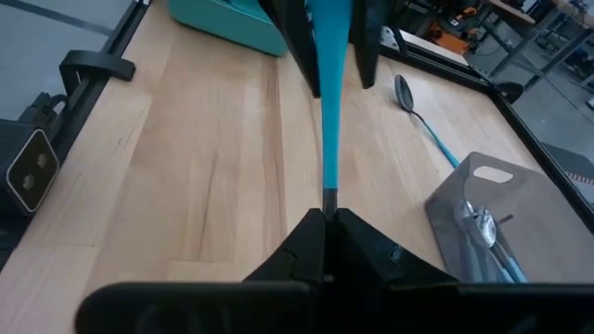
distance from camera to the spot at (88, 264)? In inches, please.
Estimated at 7.7 inches.
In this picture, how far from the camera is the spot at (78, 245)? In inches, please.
Maybe 7.9 inches.
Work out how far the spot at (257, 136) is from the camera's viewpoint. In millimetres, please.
Approximately 329 millimetres.
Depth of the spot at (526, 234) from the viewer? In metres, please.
0.364 metres or so.
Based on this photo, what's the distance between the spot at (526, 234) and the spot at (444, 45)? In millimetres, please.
roughly 3060 millimetres
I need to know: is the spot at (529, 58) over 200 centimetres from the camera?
yep
